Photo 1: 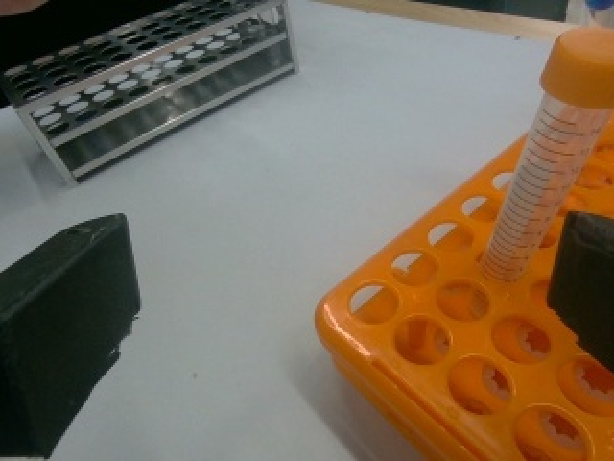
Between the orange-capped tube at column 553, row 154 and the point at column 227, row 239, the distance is 19.6 cm.
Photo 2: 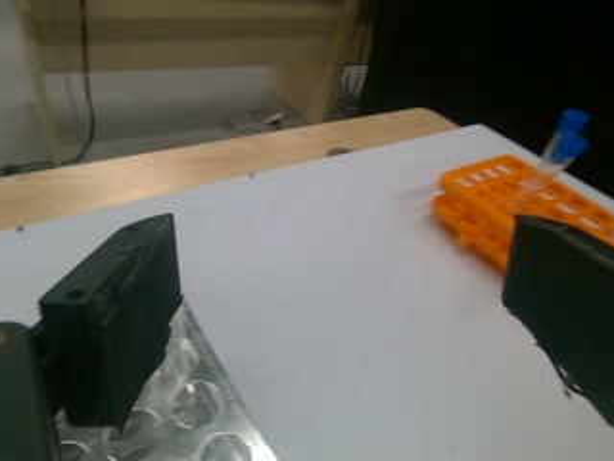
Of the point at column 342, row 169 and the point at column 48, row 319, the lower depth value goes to the point at column 48, row 319.
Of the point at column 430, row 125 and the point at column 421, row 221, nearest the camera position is the point at column 421, row 221.
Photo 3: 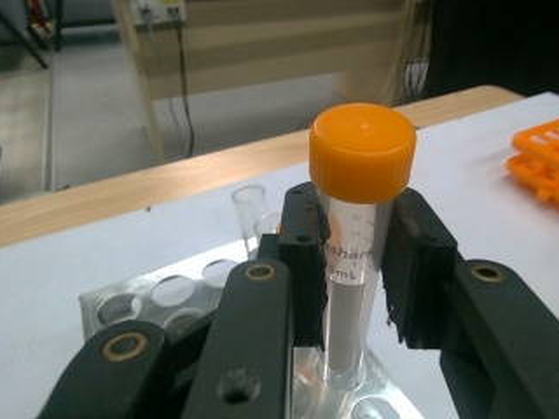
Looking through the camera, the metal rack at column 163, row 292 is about 17.8 cm away.
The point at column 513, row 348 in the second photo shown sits 30.4 cm from the camera.
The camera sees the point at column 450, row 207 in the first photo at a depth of 18.2 cm.
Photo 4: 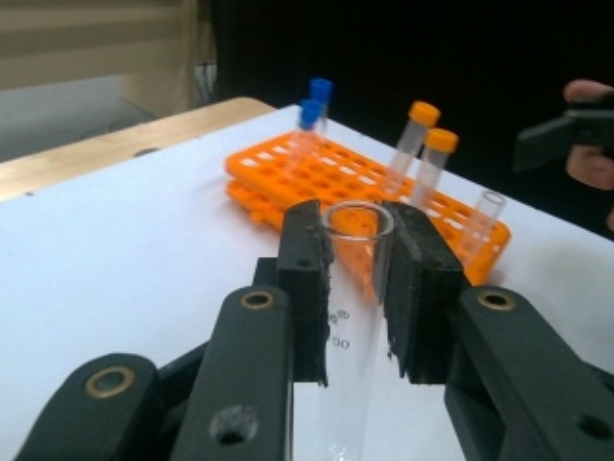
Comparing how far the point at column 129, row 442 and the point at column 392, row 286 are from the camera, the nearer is the point at column 129, row 442.
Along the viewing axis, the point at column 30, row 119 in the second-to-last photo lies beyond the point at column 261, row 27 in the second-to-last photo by 74.1 cm.
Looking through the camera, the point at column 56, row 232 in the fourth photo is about 34.3 cm away.
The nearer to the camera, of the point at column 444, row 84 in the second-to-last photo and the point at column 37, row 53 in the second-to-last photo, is the point at column 444, row 84 in the second-to-last photo.
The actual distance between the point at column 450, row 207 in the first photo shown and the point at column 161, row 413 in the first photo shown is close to 15.9 cm.
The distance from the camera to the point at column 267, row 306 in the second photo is 29.2 cm.
